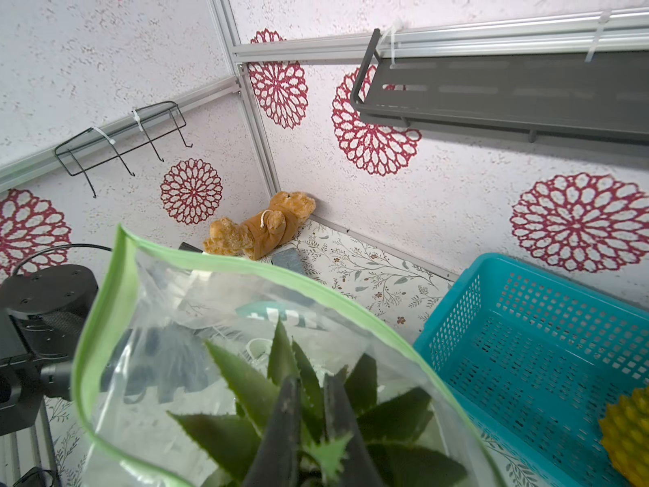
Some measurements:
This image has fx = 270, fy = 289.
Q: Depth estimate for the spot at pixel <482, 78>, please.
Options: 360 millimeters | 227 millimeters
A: 360 millimeters
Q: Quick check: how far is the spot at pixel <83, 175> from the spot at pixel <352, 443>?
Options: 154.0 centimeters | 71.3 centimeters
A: 71.3 centimeters
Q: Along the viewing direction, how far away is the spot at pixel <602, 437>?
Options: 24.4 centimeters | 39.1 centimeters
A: 39.1 centimeters
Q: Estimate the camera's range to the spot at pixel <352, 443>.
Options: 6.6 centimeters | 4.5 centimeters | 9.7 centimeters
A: 6.6 centimeters
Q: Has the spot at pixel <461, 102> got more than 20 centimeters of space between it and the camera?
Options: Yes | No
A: Yes
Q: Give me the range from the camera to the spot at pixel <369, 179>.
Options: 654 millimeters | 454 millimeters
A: 654 millimeters
